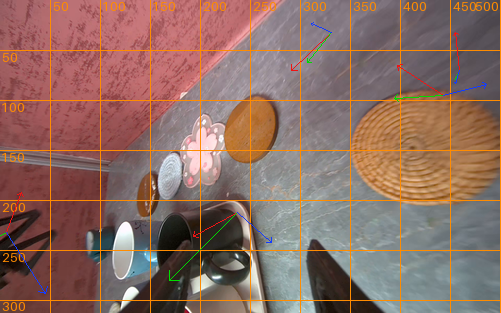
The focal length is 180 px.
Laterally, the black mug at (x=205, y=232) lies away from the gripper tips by 2 inches left.
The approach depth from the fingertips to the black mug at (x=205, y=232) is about 4 inches.
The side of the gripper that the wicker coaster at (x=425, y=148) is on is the right.
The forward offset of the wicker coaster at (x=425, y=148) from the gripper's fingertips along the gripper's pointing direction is 4 inches.
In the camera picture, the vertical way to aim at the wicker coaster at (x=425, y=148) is up.
